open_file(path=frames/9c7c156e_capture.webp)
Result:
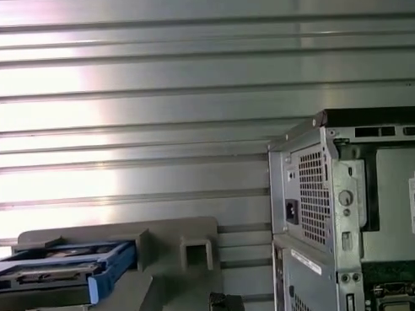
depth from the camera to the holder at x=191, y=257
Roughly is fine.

34cm.

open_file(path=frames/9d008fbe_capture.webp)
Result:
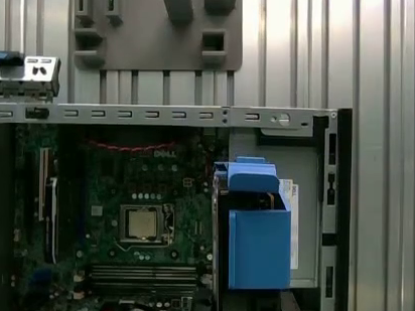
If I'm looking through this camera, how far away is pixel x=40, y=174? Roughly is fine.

47cm.

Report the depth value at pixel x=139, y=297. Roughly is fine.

48cm.

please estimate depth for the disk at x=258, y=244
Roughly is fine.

13cm.

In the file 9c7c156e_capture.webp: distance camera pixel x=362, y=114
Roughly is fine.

21cm.

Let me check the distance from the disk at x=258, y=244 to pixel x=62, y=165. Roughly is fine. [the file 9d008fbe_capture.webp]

34cm.

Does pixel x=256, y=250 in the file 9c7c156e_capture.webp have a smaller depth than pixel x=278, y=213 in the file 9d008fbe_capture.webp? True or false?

False.

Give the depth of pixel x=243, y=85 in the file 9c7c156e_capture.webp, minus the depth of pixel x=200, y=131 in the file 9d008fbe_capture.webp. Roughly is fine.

-9cm.

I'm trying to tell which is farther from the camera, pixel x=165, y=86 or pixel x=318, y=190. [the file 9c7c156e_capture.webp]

Pixel x=165, y=86.

